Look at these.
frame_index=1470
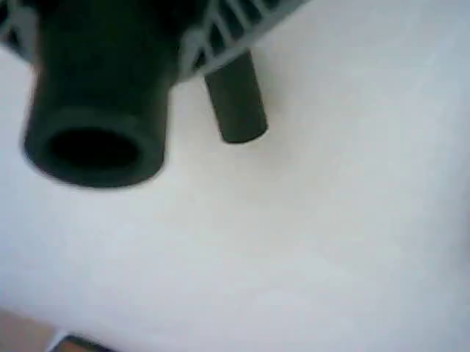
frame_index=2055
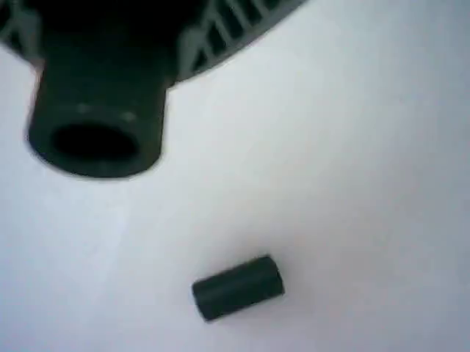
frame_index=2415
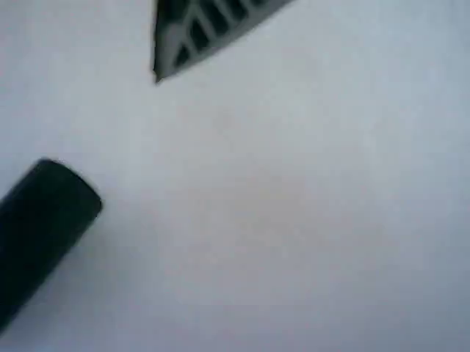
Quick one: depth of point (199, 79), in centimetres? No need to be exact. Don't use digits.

Twenty centimetres.

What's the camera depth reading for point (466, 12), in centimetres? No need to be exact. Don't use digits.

Sixteen centimetres.

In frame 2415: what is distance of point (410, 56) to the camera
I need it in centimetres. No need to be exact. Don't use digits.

Seventeen centimetres.

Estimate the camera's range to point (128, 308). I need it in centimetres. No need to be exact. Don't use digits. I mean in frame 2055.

Twenty-seven centimetres.

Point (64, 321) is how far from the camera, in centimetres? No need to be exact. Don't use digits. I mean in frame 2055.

Twenty-six centimetres.

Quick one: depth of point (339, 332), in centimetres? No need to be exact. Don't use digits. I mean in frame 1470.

Twenty-four centimetres.

